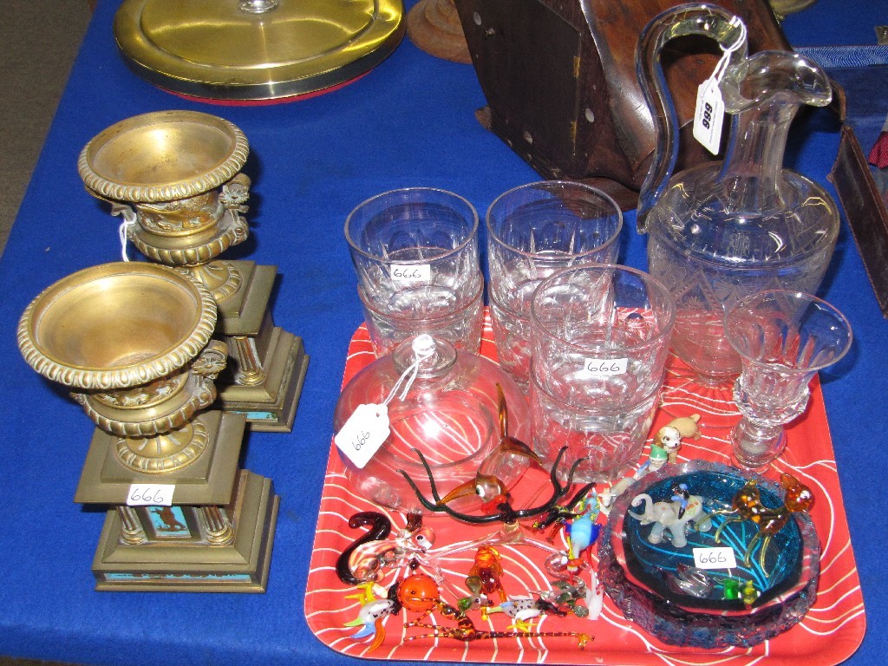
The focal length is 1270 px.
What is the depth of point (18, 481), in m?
0.903
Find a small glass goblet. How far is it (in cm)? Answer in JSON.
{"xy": [778, 366], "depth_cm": 78.6}
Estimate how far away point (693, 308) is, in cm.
88.2
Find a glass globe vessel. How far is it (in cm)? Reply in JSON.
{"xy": [437, 427], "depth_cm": 85.2}
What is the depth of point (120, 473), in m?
0.786
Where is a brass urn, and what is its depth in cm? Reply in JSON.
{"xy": [192, 236], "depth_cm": 83.5}
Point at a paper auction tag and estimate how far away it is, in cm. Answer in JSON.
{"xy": [708, 115], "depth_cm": 81.3}
